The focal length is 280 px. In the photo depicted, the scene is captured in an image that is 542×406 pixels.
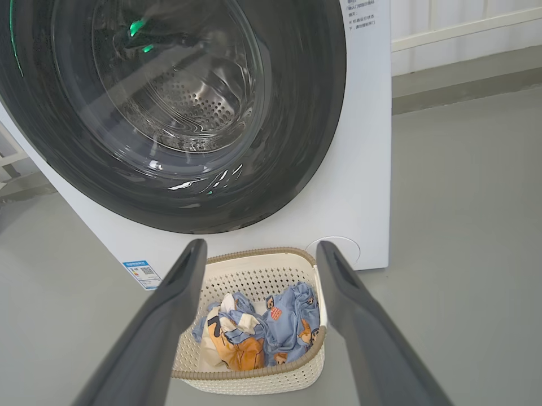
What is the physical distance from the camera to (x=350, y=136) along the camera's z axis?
0.391 metres

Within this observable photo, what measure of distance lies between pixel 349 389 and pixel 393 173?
574 mm

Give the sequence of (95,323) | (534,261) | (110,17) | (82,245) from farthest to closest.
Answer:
(82,245)
(95,323)
(534,261)
(110,17)

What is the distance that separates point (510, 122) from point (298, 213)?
0.827m

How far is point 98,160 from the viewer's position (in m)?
0.425

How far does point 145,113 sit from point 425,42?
3.425ft

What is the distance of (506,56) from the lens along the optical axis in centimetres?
109.0

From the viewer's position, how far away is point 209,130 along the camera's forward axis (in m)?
0.442

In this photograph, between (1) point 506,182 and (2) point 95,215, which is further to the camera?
(1) point 506,182

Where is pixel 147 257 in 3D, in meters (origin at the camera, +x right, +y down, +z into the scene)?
(-0.260, 0.116, 0.580)

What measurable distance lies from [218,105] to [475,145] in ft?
2.542

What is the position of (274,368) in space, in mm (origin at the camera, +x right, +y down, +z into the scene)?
(4, 207, 349)

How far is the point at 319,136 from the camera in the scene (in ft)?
1.144

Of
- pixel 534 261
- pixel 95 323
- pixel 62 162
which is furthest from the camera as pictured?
pixel 95 323

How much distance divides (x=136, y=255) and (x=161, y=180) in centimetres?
22.3

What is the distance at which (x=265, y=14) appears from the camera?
0.985ft

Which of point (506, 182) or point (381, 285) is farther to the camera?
point (506, 182)

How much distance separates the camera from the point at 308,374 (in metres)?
0.371

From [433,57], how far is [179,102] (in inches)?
45.48

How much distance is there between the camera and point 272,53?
0.331 metres

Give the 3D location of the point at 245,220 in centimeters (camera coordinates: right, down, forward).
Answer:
(-4.0, 2.9, 45.2)

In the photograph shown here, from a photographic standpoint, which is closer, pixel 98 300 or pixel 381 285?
pixel 381 285

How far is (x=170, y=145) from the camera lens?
460 mm
